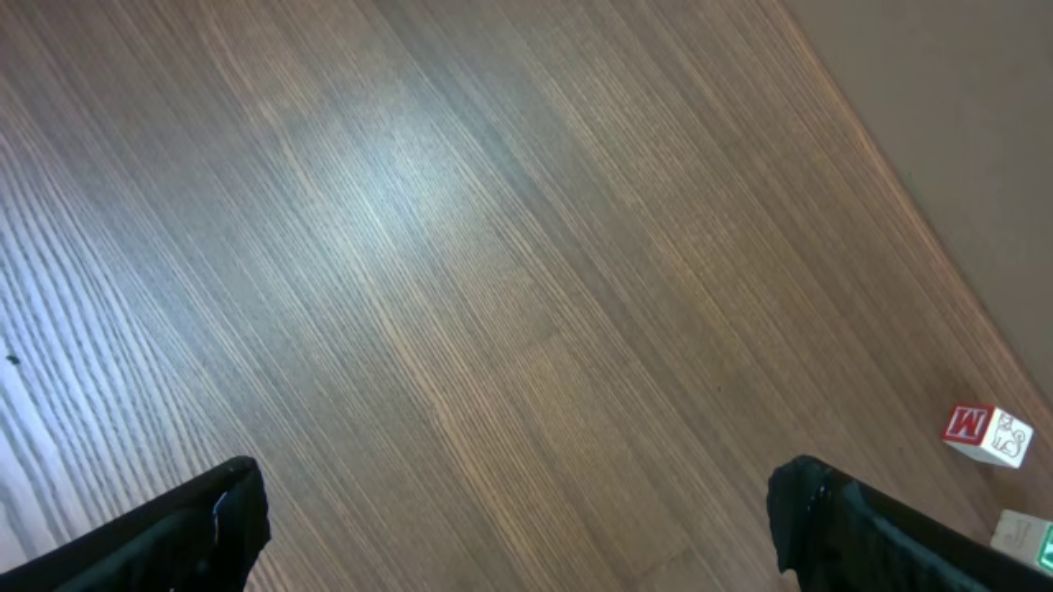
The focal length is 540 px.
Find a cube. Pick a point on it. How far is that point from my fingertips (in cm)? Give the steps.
Where the fingertips would meet: pixel (523, 486), depth ≈ 9.5 cm
Cube: pixel (984, 433), depth ≈ 34.8 cm
Ahead = object depth - fingertip depth = 34.8 - 9.5 = 25.3 cm
Right of the fingertips ≈ 30.1 cm
Down from the fingertips ≈ 5.6 cm
Distance = √(ahead² + right² + down²) = √(25.3² + 30.1² + 5.6²) = 39.7 cm
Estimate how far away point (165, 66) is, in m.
0.346
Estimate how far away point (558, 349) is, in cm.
35.2
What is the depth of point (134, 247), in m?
0.330
